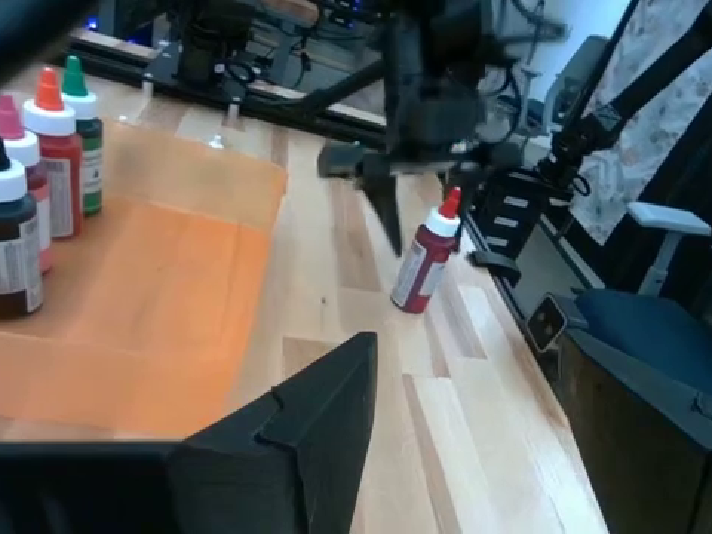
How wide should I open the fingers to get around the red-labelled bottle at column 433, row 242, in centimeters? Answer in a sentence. For the red-labelled bottle at column 433, row 242, the width is 3cm.
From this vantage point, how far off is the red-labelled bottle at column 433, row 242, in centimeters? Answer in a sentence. Along the camera's viewing axis, the red-labelled bottle at column 433, row 242 is 41cm out.
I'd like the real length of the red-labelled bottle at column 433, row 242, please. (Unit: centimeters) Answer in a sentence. The longest visible dimension of the red-labelled bottle at column 433, row 242 is 12cm.
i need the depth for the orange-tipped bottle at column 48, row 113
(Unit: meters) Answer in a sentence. The orange-tipped bottle at column 48, row 113 lies at roughly 0.31m from the camera.
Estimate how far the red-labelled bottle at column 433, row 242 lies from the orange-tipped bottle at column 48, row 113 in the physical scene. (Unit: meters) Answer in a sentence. In the real scene, the orange-tipped bottle at column 48, row 113 and the red-labelled bottle at column 433, row 242 are separated by 0.28m, point to point.
